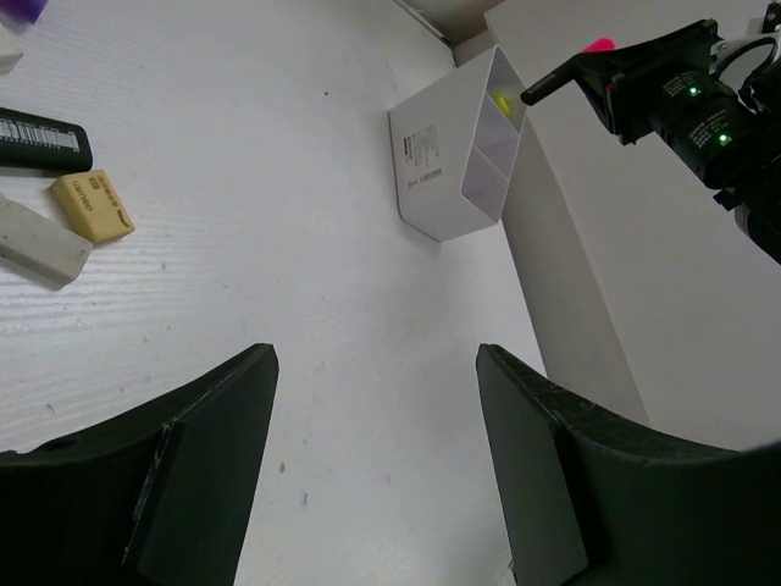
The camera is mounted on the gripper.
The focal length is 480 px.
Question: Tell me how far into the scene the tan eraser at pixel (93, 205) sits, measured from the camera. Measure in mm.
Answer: 222mm

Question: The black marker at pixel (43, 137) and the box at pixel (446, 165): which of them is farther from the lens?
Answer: the box

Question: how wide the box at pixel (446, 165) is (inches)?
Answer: 6in

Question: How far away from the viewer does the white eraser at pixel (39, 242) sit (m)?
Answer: 0.20m

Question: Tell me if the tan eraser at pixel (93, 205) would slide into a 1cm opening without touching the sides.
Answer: no

